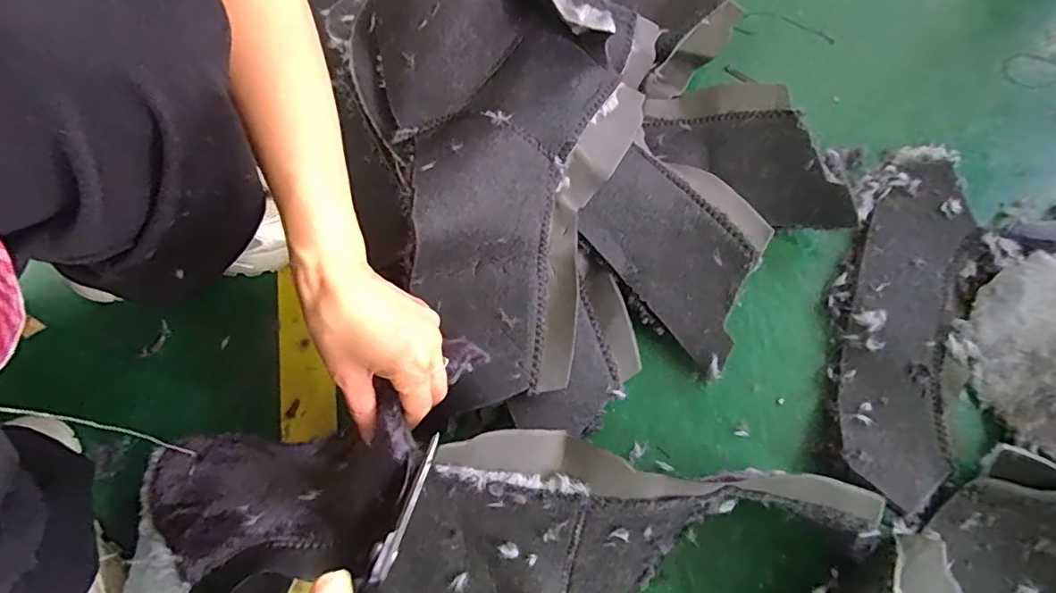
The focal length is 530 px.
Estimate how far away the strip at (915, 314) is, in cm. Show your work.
Edges: (942, 157), (896, 506)
Real size ~ 31.0 cm
Size in the image = sqrt((942 - 896)**2 + (506 - 157)**2) = 352 px
Depth = focal length * real size / size in the image = 530 * 31.0 / 352 = 46.7 cm
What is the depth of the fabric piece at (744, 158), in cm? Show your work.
Edges: (647, 100), (855, 227)
Real size ~ 23.0 cm
Size in the image = sqrt((855 - 647)**2 + (227 - 100)**2) = 244 px
Depth = focal length * real size / size in the image = 530 * 23.0 / 244 = 50.0 cm
